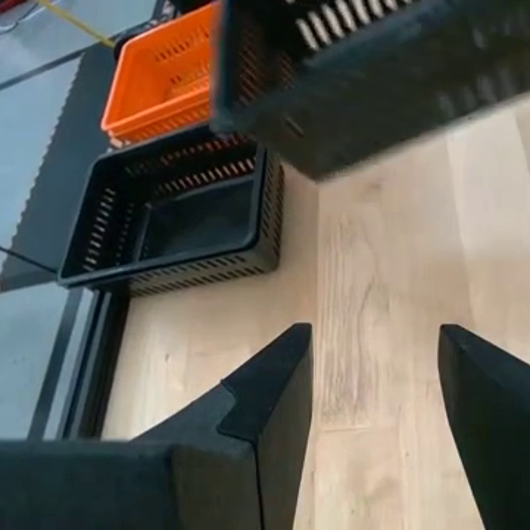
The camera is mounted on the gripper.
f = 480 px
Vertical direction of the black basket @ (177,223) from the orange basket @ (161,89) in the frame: down
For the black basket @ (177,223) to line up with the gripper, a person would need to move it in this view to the right.
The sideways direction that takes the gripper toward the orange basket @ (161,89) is left.
